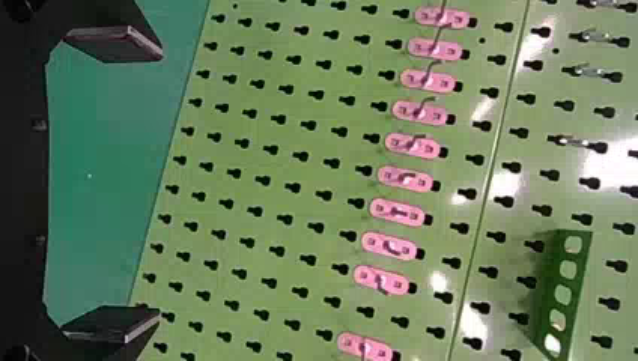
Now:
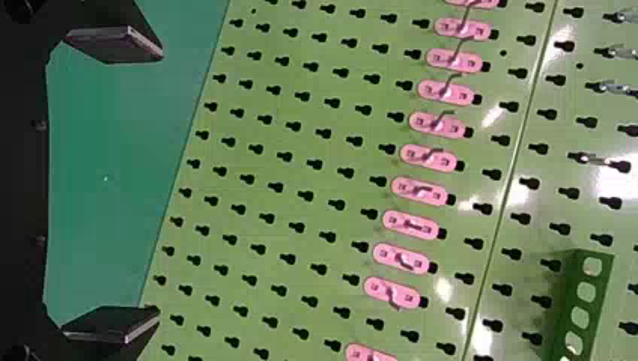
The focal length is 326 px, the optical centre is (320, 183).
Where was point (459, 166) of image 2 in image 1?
[443, 152]
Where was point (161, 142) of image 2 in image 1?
[146, 138]
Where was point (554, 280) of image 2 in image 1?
[538, 260]
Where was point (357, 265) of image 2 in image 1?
[346, 254]
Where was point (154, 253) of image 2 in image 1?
[142, 251]
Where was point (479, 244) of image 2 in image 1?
[464, 229]
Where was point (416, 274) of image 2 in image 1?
[403, 261]
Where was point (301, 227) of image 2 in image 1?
[289, 219]
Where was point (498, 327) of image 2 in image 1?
[486, 309]
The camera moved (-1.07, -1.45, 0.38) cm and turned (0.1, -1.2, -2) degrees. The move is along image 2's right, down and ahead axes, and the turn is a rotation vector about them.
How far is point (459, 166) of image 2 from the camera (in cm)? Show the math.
Same point in image 1: (443, 152)
Lens distortion: small
Corrected for the turn = (443, 152) rotated by (-0.1, 1.2, 2) degrees = (452, 157)
Shift in y = 157 - 166 = -9 px, too small to triangulate
Estimated depth: about 54.6 cm
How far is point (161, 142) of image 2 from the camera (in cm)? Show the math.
Same point in image 1: (146, 138)
Lens distortion: small
Corrected for the turn = (146, 138) rotated by (-0.1, 1.2, 2) degrees = (156, 133)
Shift in y = 133 - 142 = -9 px, too small to triangulate
Estimated depth: about 56.5 cm
